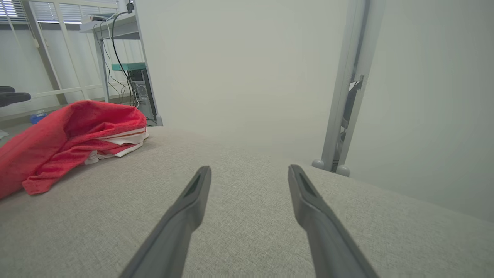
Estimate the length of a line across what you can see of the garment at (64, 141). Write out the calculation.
Actual size ≈ 9.2 cm
Endpoints: (51, 113), (76, 166)
Size in pixels = √((76 − 51)² + (166 − 113)²) = 59 px
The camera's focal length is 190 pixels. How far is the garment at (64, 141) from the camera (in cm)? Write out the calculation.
Distance = focal length × actual size / size in pixels = 190 × 9.2 / 59 = 29.6 cm
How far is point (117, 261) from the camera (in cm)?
17.4
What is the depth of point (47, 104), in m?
2.157
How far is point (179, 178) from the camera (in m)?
0.289
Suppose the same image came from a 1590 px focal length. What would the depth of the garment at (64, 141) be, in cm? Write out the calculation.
Distance = focal length × actual size / size in pixels = 1590 × 9.2 / 59 = 247.9 cm
